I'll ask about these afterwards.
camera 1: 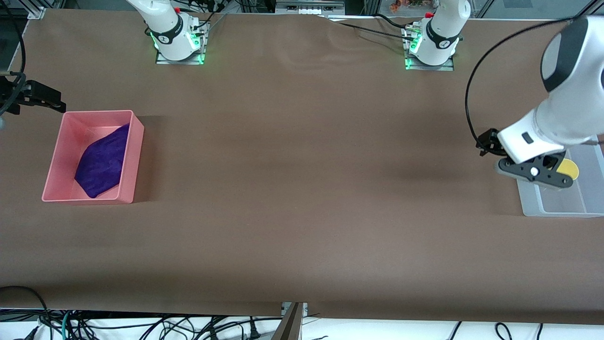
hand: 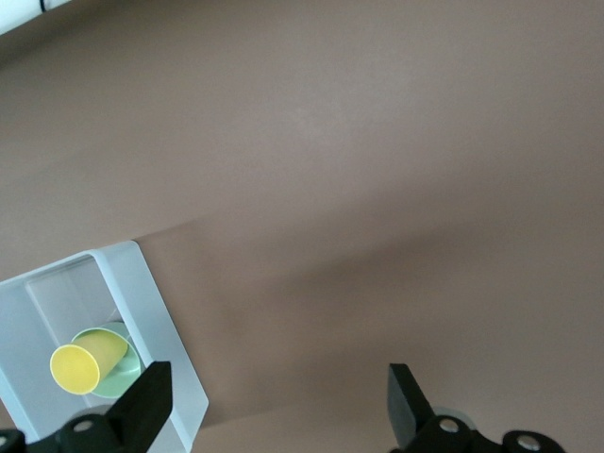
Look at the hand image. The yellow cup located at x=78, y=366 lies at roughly 51.4 cm from the camera.
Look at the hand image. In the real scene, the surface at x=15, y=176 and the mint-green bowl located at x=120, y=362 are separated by 33.9 cm, point to point.
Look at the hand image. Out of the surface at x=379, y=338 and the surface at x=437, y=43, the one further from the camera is the surface at x=379, y=338.
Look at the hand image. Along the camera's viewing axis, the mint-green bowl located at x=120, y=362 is 60.4 cm out.
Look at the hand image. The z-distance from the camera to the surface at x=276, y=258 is 54.1 cm.
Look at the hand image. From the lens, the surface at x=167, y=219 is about 54.8 cm away.
